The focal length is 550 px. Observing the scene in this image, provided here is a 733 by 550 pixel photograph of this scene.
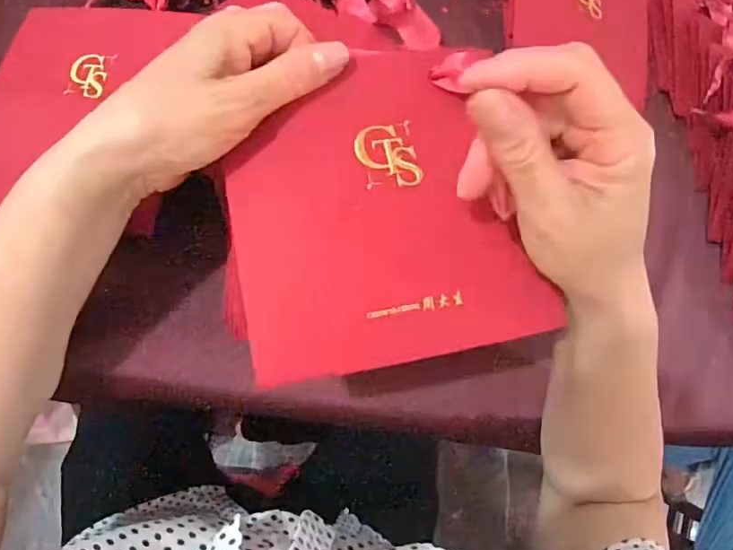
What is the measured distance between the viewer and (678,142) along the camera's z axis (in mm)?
448

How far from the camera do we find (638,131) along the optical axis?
0.17 meters

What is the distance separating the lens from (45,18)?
11.20 inches

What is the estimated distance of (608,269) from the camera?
0.20m

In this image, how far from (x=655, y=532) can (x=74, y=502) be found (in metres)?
0.51

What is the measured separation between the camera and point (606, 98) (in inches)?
6.59

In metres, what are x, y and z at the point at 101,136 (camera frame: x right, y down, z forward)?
(-0.101, -0.055, 0.190)

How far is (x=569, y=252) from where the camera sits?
0.20 m

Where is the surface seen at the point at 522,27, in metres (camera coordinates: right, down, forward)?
(0.122, -0.188, 0.377)

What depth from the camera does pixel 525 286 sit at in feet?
0.78

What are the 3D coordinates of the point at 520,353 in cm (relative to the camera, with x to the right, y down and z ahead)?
(10.1, 5.0, 34.6)

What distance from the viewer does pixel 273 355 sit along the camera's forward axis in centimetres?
21.6

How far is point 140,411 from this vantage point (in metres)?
0.48
